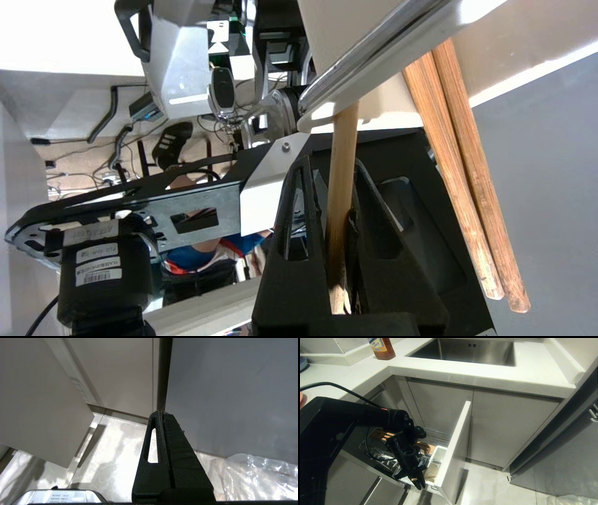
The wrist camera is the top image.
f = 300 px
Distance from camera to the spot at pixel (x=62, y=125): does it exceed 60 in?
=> No.
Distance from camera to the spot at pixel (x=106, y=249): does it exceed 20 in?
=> No.
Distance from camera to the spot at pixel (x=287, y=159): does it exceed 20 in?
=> No.
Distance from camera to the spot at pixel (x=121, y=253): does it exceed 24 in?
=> No.
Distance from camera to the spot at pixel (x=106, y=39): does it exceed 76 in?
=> No.
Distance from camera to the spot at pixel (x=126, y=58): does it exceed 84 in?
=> No.
